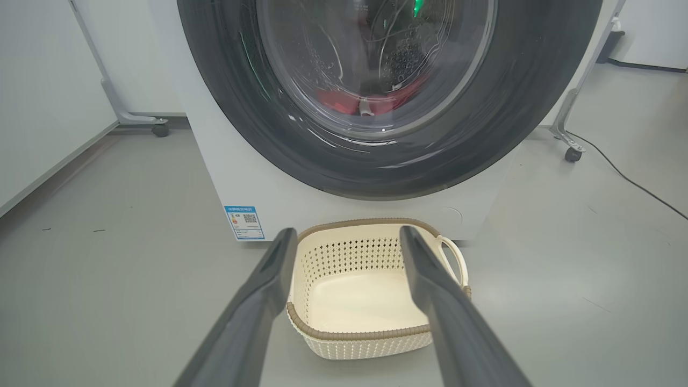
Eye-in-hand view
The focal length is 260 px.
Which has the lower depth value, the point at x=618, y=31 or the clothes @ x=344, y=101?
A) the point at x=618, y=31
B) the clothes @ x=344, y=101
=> B) the clothes @ x=344, y=101
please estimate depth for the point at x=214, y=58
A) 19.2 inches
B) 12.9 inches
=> B) 12.9 inches
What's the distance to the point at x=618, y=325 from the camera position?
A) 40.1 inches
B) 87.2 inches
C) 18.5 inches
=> C) 18.5 inches
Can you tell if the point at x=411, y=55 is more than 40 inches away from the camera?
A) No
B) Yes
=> A) No
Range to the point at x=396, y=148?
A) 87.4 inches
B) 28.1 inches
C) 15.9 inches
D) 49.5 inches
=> C) 15.9 inches
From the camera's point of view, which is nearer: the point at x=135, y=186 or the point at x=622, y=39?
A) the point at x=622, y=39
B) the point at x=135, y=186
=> B) the point at x=135, y=186
